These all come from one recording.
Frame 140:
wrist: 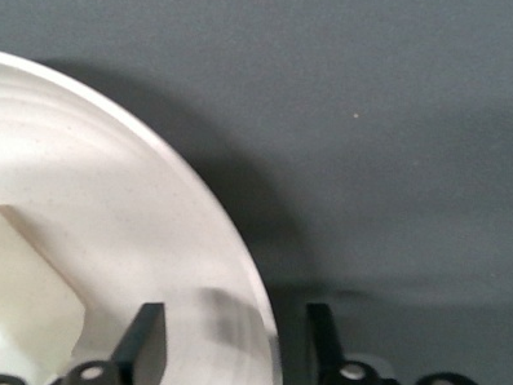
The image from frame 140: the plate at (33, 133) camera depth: 16.3 centimeters
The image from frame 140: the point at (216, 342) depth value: 17.5 centimeters
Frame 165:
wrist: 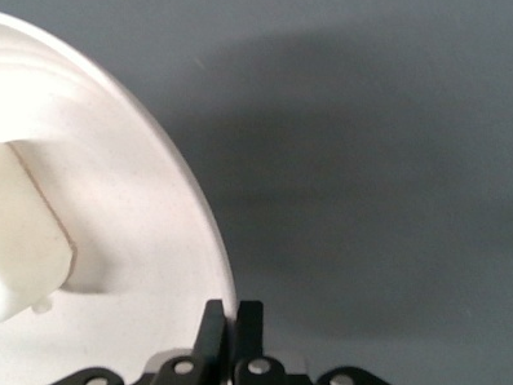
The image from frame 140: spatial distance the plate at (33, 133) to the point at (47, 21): 3.7 centimeters
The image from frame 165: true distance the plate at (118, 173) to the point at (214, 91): 14.9 centimeters
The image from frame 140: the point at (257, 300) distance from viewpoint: 15.1 centimeters
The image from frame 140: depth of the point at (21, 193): 17.4 centimeters
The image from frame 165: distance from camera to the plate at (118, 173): 17.2 centimeters
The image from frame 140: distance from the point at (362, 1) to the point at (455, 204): 6.8 centimeters
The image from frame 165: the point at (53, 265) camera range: 18.1 centimeters
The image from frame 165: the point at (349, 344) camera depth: 36.6 centimeters
